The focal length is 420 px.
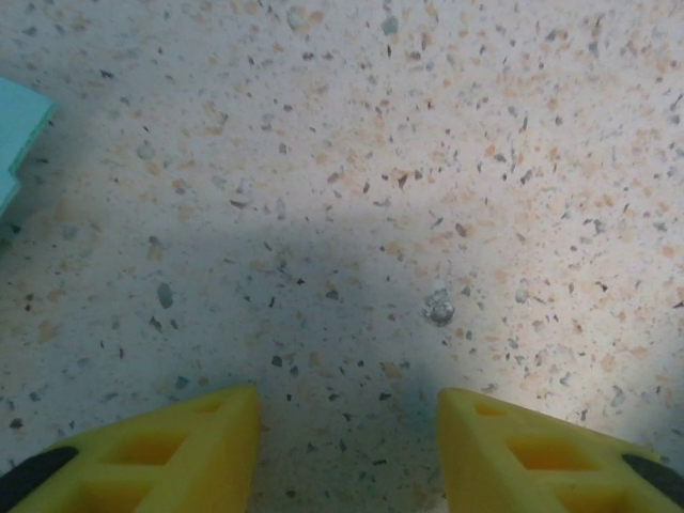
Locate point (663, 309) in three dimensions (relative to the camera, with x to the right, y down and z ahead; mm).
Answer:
(82, 14, 106)

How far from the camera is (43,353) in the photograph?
9.1 cm

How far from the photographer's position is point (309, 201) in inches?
3.90

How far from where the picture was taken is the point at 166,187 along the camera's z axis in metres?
0.10

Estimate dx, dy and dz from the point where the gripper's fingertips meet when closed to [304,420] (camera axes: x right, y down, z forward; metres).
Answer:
(-0.010, 0.004, 0.002)

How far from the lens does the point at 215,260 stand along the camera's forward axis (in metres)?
0.10

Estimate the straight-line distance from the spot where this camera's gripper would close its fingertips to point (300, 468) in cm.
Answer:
1.8

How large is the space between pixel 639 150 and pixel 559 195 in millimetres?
26

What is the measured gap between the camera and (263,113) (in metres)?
0.10

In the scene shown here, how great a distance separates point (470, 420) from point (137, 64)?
0.11 m

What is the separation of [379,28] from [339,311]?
7.1 centimetres

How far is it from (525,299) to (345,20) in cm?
8.2

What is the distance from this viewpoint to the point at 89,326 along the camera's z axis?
9.2 cm

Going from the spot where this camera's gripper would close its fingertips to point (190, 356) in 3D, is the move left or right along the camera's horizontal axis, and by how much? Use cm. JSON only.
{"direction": "left", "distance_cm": 3.6}

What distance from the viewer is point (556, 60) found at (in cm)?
10.8

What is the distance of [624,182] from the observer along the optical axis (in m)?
0.11

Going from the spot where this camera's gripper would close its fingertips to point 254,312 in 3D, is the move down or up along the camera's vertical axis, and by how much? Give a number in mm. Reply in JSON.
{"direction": "up", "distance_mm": 21}

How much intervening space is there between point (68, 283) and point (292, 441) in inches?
2.43

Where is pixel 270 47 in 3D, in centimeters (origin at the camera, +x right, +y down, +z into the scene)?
(-1.7, -5.1, 10.1)

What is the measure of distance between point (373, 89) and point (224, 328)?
0.222ft

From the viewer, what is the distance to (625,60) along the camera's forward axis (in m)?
0.11

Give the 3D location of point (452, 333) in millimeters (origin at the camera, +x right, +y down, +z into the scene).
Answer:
(27, 19, 100)
